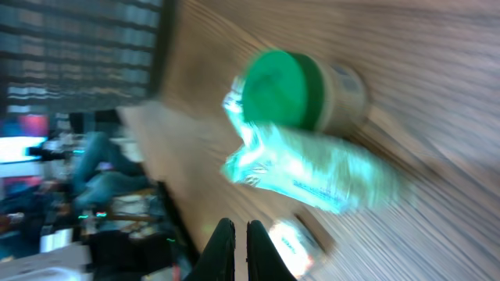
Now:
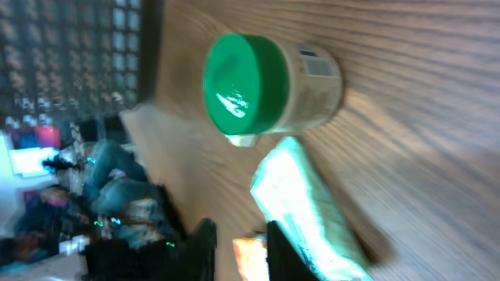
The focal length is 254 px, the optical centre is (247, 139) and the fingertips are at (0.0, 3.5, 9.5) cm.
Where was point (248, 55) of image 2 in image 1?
[294, 72]
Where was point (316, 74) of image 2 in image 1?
[348, 91]
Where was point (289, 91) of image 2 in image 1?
[326, 105]
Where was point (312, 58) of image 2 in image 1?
[345, 77]
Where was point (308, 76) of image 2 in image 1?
[342, 93]
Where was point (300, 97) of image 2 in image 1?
[336, 111]
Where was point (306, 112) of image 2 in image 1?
[336, 125]
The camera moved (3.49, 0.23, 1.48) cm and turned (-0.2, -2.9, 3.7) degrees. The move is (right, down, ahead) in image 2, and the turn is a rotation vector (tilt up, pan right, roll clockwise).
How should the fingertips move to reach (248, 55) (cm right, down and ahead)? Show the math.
In image 1: (294, 72)
Lens distortion: small
Corrected for the turn = (294, 72) rotated by (0.2, 2.9, -3.7) degrees = (303, 67)
Disparity in x = 303 − 248 = 55 px
Pixels from centre = 303 − 247 = 56 px
Depth = (focal length × move right − pixels from centre × move ahead) / disparity = (254 × 3.49 − 56 × 1.48) / 55 = (886.46 − 82.88) / 55 = 803.58 / 55 = 14.6 cm
Right of the camera = (x − centre x) × depth / focal length = (248 − 247) × 14.6 / 254 = 0.1 cm
Down from the camera = (y − centre y) × depth / focal length = (55 − 139) × 14.6 / 254 = -4.8 cm
From the fingertips = (right, down, depth) − fingertips = (0.1, -4.8, 14.6) − (0.0, 3.5, 9.5) = (0.1, -8.3, 5.1) cm
If I closed now, would that point be between the fingertips? no
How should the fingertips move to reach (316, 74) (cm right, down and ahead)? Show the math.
In image 1: (348, 91)
Lens distortion: small
Corrected for the turn = (348, 91) rotated by (0.2, 2.9, -3.7) degrees = (360, 82)
Disparity in x = 360 − 316 = 44 px
Pixels from centre = 360 − 247 = 113 px
Depth = (focal length × move right − pixels from centre × move ahead) / disparity = (254 × 3.49 − 113 × 1.48) / 44 = (886.46 − 167.24) / 44 = 719.22 / 44 = 16.3 cm
Right of the camera = (x − centre x) × depth / focal length = (316 − 247) × 16.3 / 254 = 4.4 cm
Down from the camera = (y − centre y) × depth / focal length = (74 − 139) × 16.3 / 254 = -4.2 cm
From the fingertips = (right, down, depth) − fingertips = (4.4, -4.2, 16.3) − (0.0, 3.5, 9.5) = (4.4, -7.7, 6.8) cm
If I closed now, would that point be between the fingertips? no
